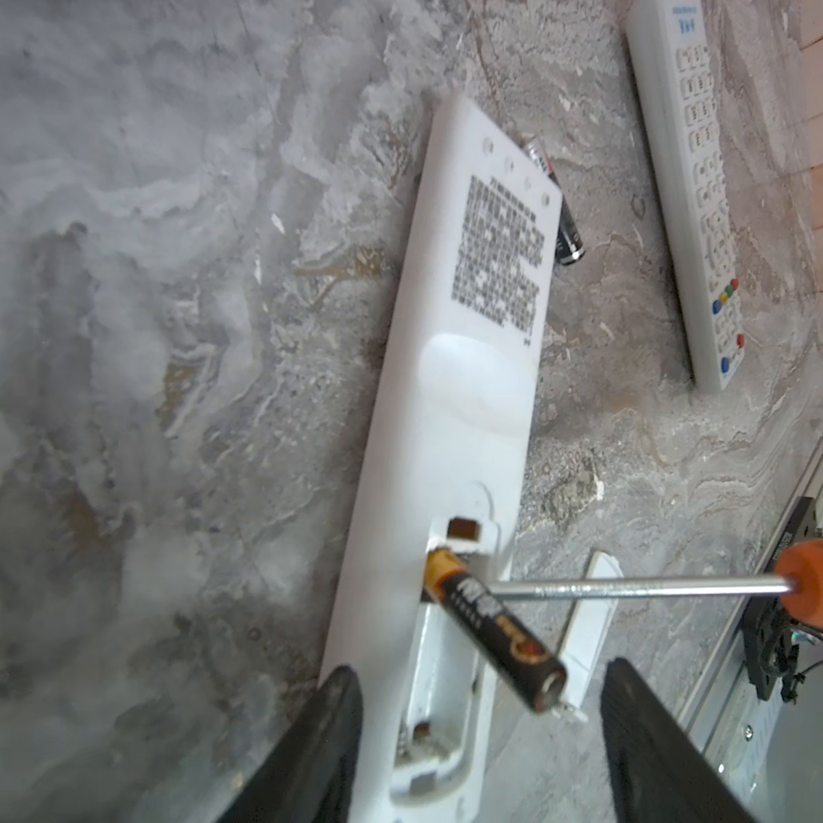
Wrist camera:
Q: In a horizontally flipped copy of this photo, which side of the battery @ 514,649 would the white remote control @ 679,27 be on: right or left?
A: left
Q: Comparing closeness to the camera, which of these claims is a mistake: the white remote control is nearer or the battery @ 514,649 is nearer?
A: the white remote control is nearer
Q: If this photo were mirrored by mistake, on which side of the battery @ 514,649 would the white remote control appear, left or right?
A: left
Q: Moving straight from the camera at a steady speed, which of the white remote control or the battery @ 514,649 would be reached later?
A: the white remote control
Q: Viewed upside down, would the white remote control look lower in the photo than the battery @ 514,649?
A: yes
